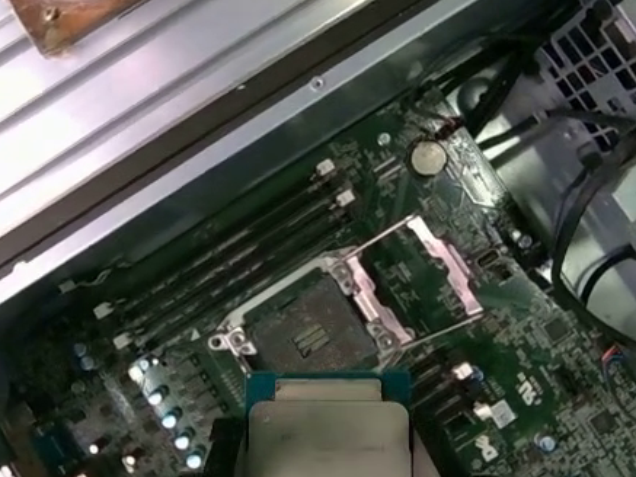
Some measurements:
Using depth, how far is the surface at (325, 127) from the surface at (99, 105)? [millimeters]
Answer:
Approximately 153 mm.
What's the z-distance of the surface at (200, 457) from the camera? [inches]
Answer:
Estimated at 12.7 in.
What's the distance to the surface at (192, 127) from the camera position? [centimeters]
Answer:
Looks like 18.6 cm.
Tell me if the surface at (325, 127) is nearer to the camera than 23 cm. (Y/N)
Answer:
N
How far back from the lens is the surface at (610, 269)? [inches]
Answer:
Close to 13.9 in.
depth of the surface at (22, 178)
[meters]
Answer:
Roughly 0.354 m from the viewpoint.
